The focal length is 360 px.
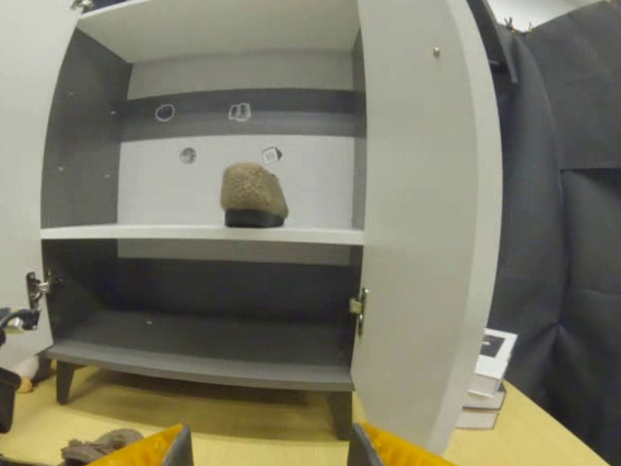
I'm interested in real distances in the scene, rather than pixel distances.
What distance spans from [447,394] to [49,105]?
2.057 feet

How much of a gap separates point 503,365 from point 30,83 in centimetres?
86.8

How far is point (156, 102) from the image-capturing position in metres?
0.667

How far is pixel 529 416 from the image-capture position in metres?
0.468

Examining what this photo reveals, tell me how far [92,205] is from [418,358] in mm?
619

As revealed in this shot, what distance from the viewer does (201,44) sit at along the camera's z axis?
61.3 cm

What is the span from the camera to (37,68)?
0.343 meters

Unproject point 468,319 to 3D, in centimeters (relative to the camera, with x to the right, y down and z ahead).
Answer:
(8.2, 4.7, 16.2)

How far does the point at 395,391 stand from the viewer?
0.238 meters

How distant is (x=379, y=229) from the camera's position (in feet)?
1.114

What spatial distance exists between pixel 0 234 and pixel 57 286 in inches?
6.28

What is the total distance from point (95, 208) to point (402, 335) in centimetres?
60.0

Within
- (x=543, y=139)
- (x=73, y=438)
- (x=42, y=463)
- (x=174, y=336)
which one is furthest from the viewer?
(x=543, y=139)

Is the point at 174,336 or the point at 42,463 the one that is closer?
the point at 42,463

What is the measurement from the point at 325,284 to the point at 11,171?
1.924 ft

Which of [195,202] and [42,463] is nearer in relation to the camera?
[42,463]

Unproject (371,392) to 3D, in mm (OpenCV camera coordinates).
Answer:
(62, 169, 299)

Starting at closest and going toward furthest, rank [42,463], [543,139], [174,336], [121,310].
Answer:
[42,463], [174,336], [121,310], [543,139]

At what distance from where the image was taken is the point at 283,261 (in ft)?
2.211

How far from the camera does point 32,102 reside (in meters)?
0.353

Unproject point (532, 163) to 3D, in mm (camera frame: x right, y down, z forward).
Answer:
(687, -276, 905)

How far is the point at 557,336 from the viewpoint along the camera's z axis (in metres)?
0.896

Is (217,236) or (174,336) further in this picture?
(174,336)
